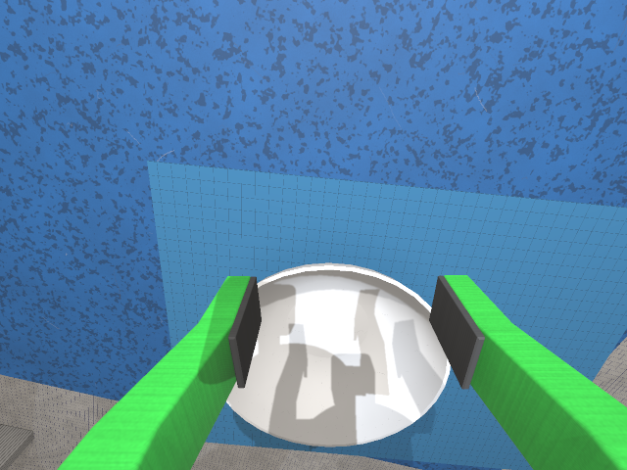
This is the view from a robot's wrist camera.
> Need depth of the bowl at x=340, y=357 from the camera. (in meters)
approx. 0.298 m
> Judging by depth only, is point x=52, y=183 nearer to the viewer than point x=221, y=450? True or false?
true
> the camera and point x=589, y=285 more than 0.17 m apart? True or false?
true
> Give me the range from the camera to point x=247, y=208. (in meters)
approx. 0.243 m
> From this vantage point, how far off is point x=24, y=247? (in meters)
approx. 0.264 m
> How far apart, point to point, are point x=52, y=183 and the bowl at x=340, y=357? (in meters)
approx. 0.300 m
